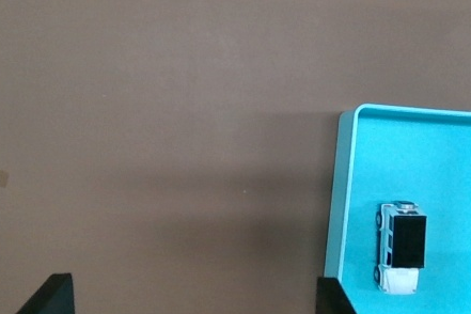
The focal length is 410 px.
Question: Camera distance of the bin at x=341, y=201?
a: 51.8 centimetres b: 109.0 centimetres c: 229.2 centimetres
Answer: a

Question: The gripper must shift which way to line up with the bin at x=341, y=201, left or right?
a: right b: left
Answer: a

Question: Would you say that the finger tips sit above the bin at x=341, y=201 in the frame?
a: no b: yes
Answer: a

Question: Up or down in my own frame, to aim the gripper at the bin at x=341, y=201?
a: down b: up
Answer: a

